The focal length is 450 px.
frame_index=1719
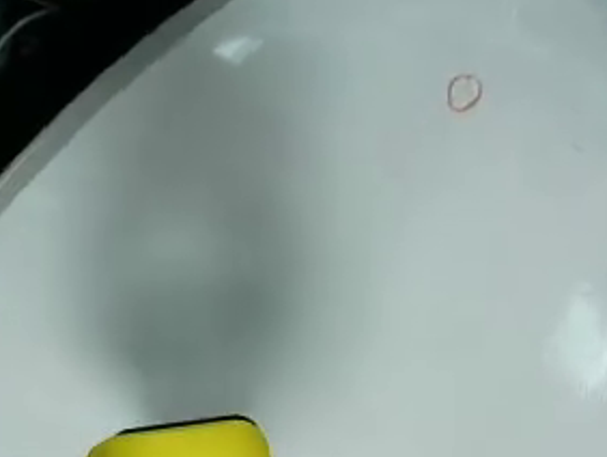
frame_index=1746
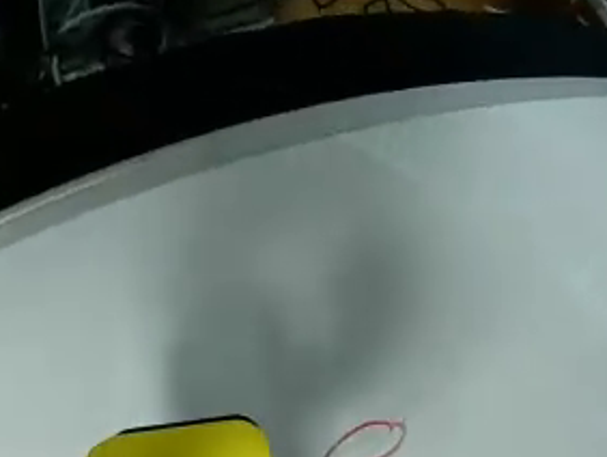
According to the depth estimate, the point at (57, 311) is 165 mm from the camera.
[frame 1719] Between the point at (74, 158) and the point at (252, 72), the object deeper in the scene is the point at (252, 72).
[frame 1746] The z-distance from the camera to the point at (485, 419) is 208 mm.
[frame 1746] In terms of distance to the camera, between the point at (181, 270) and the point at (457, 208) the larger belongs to the point at (457, 208).
